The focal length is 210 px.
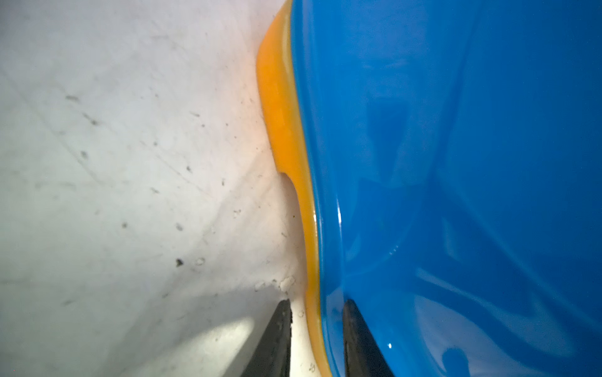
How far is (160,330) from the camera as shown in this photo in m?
0.063

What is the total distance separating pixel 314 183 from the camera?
0.258ft

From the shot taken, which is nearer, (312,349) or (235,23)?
(235,23)

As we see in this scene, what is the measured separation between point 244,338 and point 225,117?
7.9 cm

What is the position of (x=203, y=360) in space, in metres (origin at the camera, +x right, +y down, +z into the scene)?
(-0.035, 0.054, 0.070)

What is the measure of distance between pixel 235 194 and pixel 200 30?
0.181 ft

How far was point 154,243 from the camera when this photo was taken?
0.064 metres

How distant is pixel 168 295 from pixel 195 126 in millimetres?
51

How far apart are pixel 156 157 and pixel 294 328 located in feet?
0.285

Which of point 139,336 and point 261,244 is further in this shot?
point 261,244

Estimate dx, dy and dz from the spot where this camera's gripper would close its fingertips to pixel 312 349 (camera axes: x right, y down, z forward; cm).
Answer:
(0.2, 2.3, 0.8)

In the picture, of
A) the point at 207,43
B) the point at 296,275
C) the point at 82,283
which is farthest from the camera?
the point at 296,275

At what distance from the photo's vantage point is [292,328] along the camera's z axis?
0.097 m

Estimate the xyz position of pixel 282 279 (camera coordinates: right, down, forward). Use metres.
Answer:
(-0.012, 0.038, 0.095)

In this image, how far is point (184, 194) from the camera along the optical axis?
6.9 centimetres

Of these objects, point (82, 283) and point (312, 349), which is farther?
point (312, 349)

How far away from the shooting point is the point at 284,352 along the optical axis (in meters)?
0.074

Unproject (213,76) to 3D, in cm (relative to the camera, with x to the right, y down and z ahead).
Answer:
(-3.4, -3.8, 7.6)

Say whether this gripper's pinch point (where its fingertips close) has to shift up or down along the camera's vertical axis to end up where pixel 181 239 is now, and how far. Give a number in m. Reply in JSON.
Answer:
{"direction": "up", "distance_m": 0.035}

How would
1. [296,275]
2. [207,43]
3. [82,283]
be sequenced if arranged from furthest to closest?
[296,275], [207,43], [82,283]

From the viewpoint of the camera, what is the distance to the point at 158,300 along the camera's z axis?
0.063 metres

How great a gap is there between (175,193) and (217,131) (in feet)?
0.081

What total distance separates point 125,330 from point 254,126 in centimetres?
7.3

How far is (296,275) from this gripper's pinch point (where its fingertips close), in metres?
0.014

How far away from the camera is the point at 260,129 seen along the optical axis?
8.8cm

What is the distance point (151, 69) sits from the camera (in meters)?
0.064
